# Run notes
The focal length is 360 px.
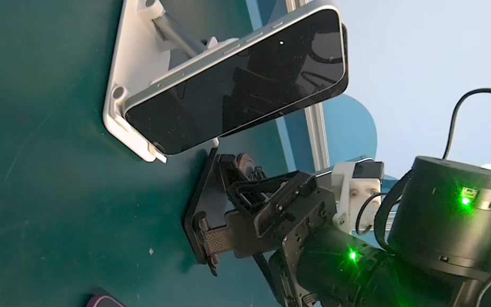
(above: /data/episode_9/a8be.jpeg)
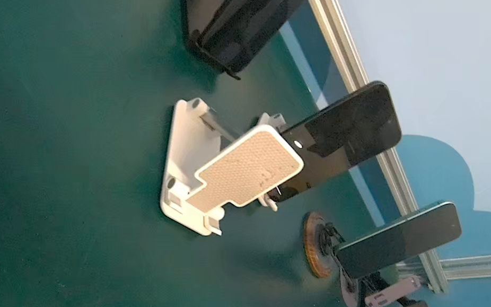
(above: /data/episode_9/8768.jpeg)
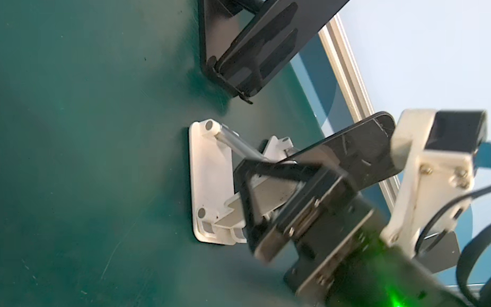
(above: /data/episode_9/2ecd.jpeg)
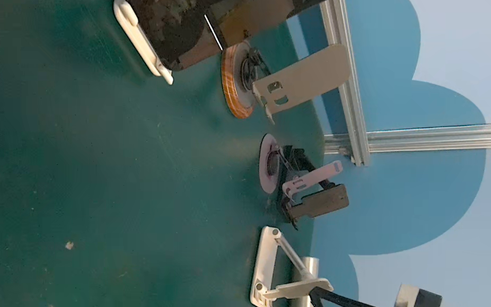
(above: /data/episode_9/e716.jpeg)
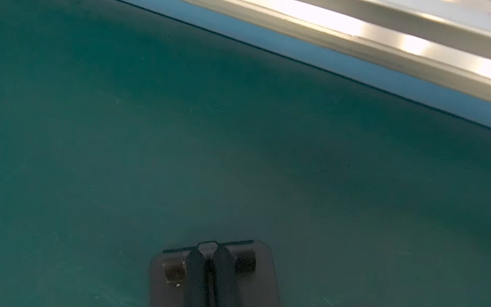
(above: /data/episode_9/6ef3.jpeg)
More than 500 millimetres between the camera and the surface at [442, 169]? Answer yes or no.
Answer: No
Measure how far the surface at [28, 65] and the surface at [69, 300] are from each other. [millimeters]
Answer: Approx. 180 millimetres
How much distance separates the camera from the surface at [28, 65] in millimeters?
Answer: Approx. 272 millimetres
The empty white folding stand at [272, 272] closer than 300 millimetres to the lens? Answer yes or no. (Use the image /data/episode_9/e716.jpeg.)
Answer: No
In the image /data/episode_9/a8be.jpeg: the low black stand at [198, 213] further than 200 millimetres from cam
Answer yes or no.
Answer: Yes
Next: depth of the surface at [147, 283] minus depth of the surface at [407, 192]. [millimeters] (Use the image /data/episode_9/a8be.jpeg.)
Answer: Approx. 47 millimetres
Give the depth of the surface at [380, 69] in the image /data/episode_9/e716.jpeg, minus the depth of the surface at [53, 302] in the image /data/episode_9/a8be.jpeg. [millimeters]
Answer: 549 millimetres
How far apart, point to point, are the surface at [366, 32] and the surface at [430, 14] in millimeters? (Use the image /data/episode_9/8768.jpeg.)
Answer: Approx. 84 millimetres
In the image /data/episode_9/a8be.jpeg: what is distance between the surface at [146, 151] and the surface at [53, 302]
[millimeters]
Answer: Approx. 126 millimetres
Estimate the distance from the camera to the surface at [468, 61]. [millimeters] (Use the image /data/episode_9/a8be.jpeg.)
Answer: Approx. 687 millimetres
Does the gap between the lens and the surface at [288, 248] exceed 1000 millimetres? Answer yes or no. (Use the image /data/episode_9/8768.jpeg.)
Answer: No
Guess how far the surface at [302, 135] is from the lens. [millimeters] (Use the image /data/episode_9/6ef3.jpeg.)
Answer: Approx. 248 millimetres
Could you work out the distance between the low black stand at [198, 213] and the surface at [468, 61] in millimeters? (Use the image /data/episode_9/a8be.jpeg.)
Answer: Approx. 575 millimetres
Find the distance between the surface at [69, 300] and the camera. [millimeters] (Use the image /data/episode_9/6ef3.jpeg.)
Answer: Approx. 187 millimetres
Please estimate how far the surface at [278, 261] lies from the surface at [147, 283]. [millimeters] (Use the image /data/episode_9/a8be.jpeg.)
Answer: Approx. 107 millimetres
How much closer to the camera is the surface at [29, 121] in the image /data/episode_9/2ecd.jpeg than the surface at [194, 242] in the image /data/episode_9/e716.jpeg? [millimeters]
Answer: 144 millimetres
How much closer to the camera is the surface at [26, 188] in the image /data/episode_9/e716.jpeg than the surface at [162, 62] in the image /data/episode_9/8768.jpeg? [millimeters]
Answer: 143 millimetres
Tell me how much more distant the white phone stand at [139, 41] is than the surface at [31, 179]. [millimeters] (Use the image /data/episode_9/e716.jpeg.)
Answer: Approx. 85 millimetres
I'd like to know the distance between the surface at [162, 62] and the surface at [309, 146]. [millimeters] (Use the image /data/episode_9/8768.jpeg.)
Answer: Approx. 163 millimetres
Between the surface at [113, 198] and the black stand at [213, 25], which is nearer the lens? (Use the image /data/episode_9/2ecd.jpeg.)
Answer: The surface at [113, 198]
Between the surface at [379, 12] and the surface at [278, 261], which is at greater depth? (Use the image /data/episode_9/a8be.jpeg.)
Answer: The surface at [379, 12]
